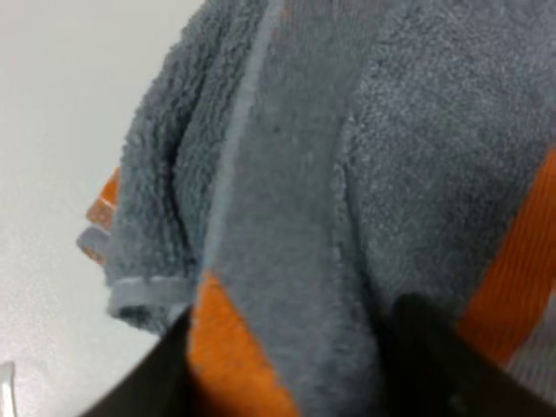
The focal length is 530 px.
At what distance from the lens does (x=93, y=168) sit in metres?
0.141

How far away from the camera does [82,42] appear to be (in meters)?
0.140

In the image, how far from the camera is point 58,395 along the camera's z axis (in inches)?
5.50

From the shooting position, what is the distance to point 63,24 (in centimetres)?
14.1

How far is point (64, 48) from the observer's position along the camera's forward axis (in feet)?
0.463
